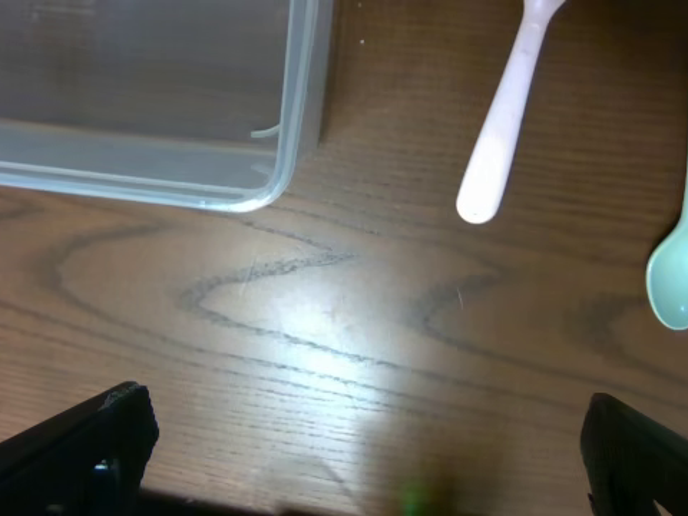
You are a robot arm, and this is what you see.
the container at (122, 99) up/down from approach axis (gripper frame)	Up 4.4 cm.
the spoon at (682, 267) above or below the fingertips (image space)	Above.
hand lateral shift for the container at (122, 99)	Left 13.2 cm.
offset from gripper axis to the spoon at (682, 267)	Right 16.3 cm; down 3.1 cm.
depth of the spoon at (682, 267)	23.4 cm.
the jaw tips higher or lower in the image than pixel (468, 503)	Higher.
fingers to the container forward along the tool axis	19.3 cm.
